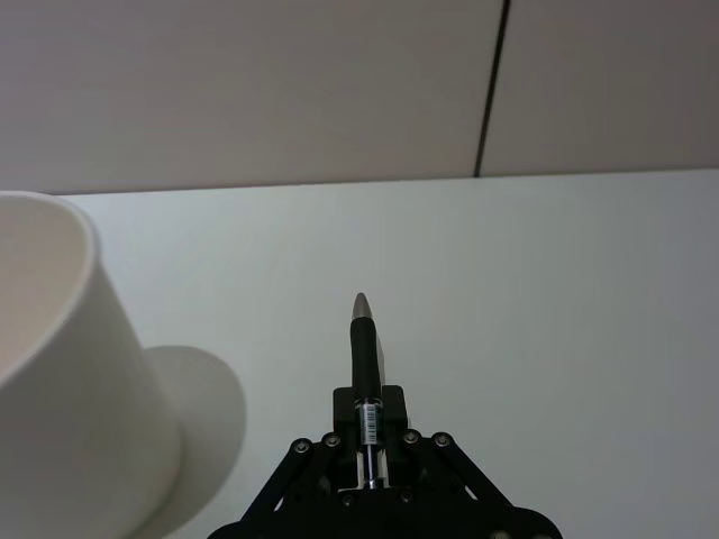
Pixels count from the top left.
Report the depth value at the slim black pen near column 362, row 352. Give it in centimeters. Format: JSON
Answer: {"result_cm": 16.8}
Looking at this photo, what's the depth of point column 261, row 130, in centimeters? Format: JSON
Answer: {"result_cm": 28.9}
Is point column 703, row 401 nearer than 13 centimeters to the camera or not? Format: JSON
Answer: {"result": false}
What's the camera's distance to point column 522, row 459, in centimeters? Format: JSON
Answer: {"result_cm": 19.1}
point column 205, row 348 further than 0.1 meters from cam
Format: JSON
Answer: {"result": true}
